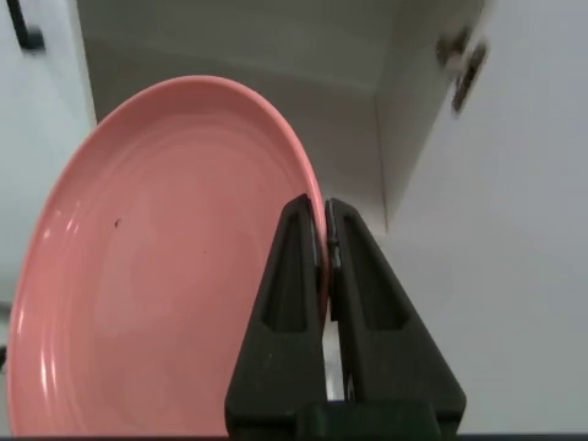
### Estimate depth: the point at (322,145). [metres]
0.677 m

### Find the depth of the point at (415,110). [metres]
0.498 m

### How far does the point at (322,145) sit from the pink plate at pixel (161,256) in metres?
0.531 m

### Compute the depth of the point at (508,145) in camera coordinates. [metres]
0.291 m

